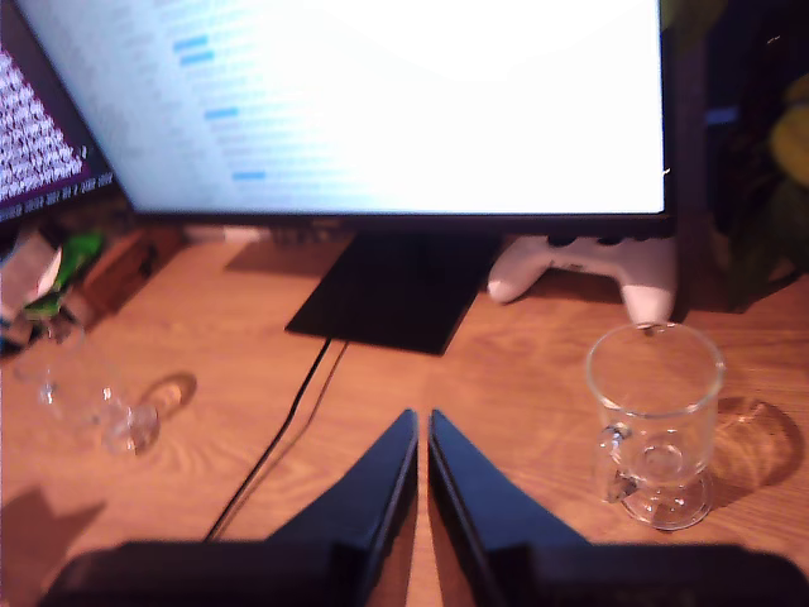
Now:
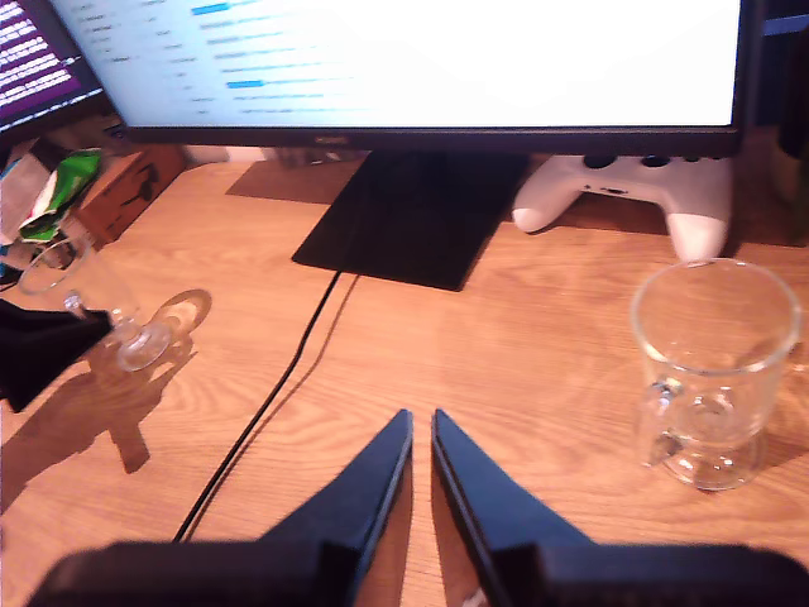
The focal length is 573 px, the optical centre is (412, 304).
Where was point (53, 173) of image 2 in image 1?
[58, 252]
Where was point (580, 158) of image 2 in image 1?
[544, 238]
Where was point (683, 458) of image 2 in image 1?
[642, 501]
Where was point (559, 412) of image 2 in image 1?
[532, 464]
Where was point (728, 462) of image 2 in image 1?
[681, 503]
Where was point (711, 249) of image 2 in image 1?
[660, 316]
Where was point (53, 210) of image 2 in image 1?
[58, 286]
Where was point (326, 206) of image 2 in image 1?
[317, 281]
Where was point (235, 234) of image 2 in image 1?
[231, 307]
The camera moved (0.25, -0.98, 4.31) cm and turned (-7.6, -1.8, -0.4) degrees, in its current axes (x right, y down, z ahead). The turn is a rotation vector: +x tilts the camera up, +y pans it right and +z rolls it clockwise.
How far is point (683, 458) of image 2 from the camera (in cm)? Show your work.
Same point in image 1: (642, 501)
Lens distortion: small
With the camera's turn undone = (642, 501) rotated by (7.6, 1.8, 0.4) degrees = (653, 423)
Shift in y = 423 - 458 = -35 px
Pixels from centre = 423 - 304 = 119 px
Depth = (focal length * move down - pixels from centre * move ahead) / shift = (573 * (-0.98) - 119 * 4.31) / (-35) = (-561.54 - 512.89) / (-35) = -1074.43 / (-35) = 30.7 cm
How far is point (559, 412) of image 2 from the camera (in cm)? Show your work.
Same point in image 1: (532, 464)
Lens distortion: small
With the camera's turn undone = (532, 464) rotated by (7.6, 1.8, 0.4) degrees = (547, 386)
Shift in y = 386 - 412 = -26 px
Pixels from centre = 386 - 304 = 82 px
Depth = (focal length * move down - pixels from centre * move ahead) / shift = (573 * (-0.98) - 82 * 4.31) / (-26) = (-561.54 - 353.42) / (-26) = -914.96 / (-26) = 35.2 cm
